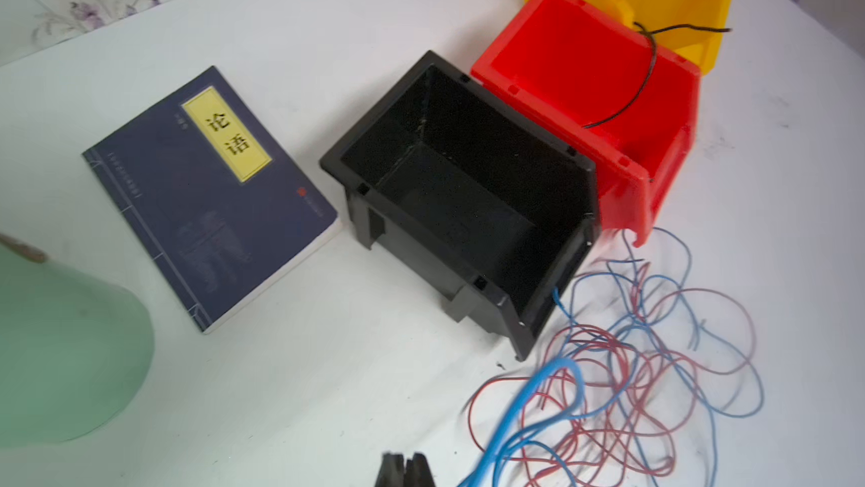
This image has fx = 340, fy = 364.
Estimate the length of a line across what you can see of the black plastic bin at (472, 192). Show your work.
True size: about 18.2 cm
Edges: (355, 125), (573, 274)
Size in the image = sqrt((573 - 355)^2 + (274 - 125)^2) = 264 px
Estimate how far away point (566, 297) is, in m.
0.280
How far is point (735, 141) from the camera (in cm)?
34.5
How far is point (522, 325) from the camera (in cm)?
21.7
